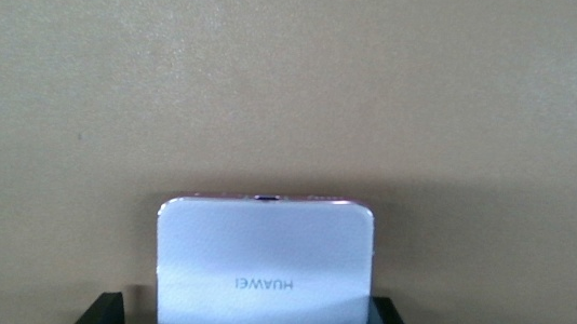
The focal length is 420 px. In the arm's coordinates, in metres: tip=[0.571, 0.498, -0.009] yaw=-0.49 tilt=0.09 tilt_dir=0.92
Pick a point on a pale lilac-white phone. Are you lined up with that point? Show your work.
Pale lilac-white phone: pixel (265, 304)
Spot straight below the gripper: (249, 306)
Error right in the image: about 0.007 m
Error up in the image: about 0.010 m
Image right, in the arm's axes = (cos(yaw), sin(yaw)) = (cos(-0.49), sin(-0.49)) = (0.882, -0.471)
Image up, in the arm's axes = (-sin(yaw), cos(yaw)) = (0.471, 0.882)
Move = error right * image right + error up * image up = 0.007 * (0.882, -0.471) + 0.010 * (0.471, 0.882) = (0.011, 0.006) m
New position = tip + move = (0.571, 0.498) + (0.011, 0.006) = (0.582, 0.504) m
Length of the move = sqrt(0.011^2 + 0.006^2) = 0.013 m
Lined up (within 0.02 m)? 0.013 < 0.02, so yes
